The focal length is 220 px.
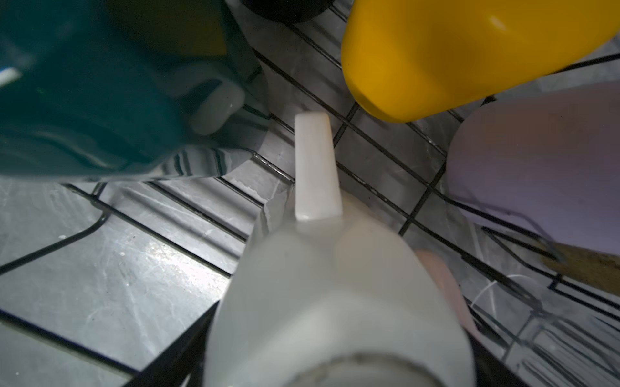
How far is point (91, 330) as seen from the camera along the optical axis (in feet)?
0.53

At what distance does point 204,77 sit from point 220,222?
121 millimetres

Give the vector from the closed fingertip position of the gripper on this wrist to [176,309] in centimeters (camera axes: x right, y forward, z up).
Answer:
(-11.5, 7.4, -4.0)

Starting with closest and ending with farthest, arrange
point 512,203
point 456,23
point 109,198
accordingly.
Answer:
point 456,23 → point 512,203 → point 109,198

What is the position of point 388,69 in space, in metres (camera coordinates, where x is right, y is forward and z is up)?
(0.030, 0.103, 0.052)

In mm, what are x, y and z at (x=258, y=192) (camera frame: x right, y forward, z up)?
(-50, 163, -4)

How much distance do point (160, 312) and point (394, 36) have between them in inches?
8.96

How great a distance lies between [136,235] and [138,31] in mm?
165

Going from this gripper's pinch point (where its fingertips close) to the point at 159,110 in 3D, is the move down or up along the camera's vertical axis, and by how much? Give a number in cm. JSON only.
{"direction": "up", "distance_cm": 7.0}

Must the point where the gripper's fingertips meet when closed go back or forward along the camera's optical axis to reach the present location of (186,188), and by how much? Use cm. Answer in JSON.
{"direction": "forward", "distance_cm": 6.4}

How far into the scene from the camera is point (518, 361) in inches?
8.98

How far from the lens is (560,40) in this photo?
0.06 metres

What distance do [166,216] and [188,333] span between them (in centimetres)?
11.6

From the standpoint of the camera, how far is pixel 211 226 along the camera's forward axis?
16.4 cm

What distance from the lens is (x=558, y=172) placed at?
9.2 centimetres

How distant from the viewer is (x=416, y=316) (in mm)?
54

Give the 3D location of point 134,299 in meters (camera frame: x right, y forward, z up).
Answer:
(-0.144, 0.163, -0.080)

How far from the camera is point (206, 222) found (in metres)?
0.16

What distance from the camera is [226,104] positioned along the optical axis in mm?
82

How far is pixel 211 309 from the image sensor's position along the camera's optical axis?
0.08 meters

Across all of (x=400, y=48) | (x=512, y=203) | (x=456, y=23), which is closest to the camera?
(x=456, y=23)

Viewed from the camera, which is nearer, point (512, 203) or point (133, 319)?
point (512, 203)

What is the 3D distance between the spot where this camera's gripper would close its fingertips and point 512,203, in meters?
0.11

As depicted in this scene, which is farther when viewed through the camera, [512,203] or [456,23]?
[512,203]

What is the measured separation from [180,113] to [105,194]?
0.14 meters

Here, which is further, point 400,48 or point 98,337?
point 98,337

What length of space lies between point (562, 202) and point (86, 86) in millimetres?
161
